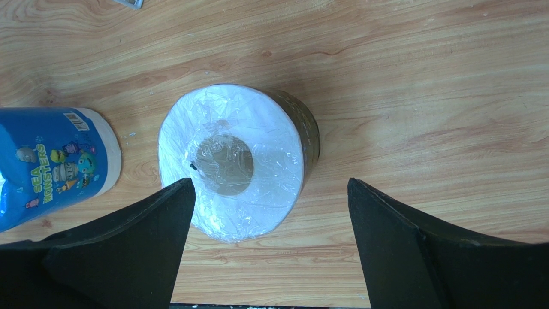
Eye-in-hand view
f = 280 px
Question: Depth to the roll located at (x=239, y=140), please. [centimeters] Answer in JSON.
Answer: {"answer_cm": 16.4}

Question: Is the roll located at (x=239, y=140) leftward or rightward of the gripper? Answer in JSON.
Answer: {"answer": "left"}

